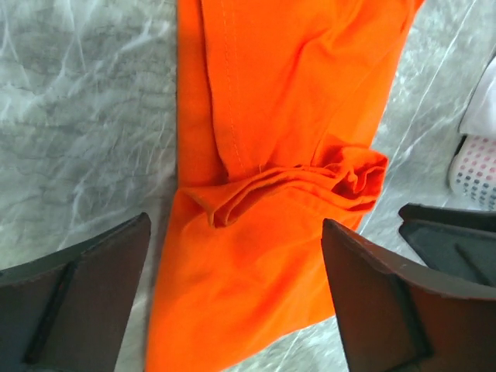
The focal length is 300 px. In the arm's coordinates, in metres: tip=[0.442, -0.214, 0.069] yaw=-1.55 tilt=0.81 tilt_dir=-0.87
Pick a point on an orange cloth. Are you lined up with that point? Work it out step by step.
Orange cloth: at (284, 80)
Going straight down, the gripper lands at: (220, 214)
Error right in the image ≈ 0.065 m
Error up in the image ≈ 0.062 m
Image right, in the arm's axes = (cos(yaw), sin(yaw)) = (cos(-1.55), sin(-1.55)) = (0.021, -1.000)
Image up, in the arm's axes = (-sin(yaw), cos(yaw)) = (1.000, 0.021)
Move = error right × image right + error up × image up = 0.065 × (0.021, -1.000) + 0.062 × (1.000, 0.021) = (0.063, -0.064) m
Goal = tip + move = (0.442, -0.214) + (0.063, -0.064) = (0.505, -0.278) m
Distance to move = √(0.063² + (-0.064)²) = 0.090 m
Lined up (within 0.02 m)? 0.090 ≥ 0.02, so no
